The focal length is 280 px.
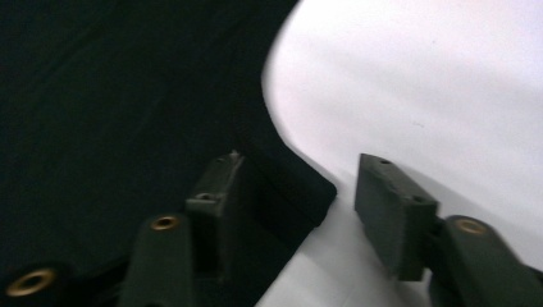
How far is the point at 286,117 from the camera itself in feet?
0.436

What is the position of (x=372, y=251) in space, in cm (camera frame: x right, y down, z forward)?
(3.7, 3.6, 10.2)

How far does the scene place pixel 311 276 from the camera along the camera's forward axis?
0.341 feet

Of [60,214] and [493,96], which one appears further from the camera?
[60,214]

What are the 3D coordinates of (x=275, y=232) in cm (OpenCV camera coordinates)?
(0.2, 3.2, 11.4)

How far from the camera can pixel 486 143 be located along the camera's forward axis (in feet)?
0.348

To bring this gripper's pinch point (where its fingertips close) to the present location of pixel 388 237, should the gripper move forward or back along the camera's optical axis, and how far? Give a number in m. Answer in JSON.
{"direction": "back", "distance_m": 0.039}

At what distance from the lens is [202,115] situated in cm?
14.1

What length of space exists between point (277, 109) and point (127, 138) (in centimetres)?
8.2

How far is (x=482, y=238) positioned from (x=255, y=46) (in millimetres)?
130

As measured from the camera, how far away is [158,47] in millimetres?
170

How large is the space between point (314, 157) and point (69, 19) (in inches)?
8.45

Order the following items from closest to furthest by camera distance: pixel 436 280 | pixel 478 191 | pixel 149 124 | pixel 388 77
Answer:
pixel 436 280 < pixel 478 191 < pixel 388 77 < pixel 149 124

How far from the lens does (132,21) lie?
0.187 meters

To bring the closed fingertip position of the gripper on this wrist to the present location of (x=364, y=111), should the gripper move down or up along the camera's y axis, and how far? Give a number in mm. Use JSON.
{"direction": "up", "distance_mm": 25}

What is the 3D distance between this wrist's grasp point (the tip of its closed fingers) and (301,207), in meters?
0.016

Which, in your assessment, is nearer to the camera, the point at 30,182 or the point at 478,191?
the point at 478,191

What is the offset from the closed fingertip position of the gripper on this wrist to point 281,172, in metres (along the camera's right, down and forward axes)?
(-0.005, 0.002, 0.009)

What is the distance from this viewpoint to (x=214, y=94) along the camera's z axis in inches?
5.69

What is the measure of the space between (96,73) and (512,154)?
22.0cm

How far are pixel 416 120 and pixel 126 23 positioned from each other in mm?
190

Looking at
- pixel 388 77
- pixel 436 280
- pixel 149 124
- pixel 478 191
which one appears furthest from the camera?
pixel 149 124

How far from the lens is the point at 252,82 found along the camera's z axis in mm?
142

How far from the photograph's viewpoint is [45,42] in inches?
7.99

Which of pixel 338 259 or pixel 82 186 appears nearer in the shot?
pixel 338 259

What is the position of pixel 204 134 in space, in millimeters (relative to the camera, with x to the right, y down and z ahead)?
(-33, -9, 137)

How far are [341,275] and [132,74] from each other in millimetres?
157
